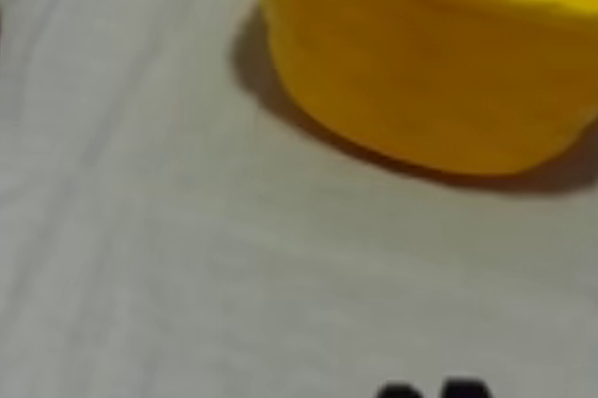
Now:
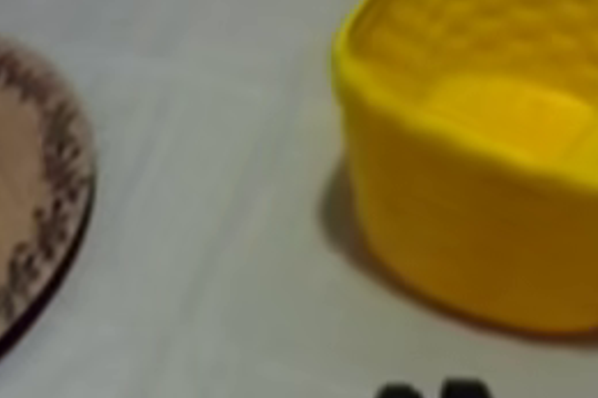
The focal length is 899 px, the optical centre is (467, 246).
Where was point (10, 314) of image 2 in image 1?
out of view
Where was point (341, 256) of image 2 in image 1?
[253, 101]
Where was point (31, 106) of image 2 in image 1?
out of view
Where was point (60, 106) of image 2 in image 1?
out of view
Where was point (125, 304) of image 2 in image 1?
[26, 153]
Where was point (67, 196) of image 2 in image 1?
out of view
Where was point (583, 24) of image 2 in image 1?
out of view
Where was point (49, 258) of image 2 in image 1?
out of view
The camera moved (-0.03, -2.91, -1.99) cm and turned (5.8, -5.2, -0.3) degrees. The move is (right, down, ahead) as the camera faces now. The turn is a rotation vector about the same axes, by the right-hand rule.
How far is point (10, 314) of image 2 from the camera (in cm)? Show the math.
In image 1: out of view, so can't triangulate
Depth ≈ 33.0 cm
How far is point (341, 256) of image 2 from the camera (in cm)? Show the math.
In image 1: (253, 101)
Lens distortion: too large to triangulate
Depth ≈ 40.9 cm
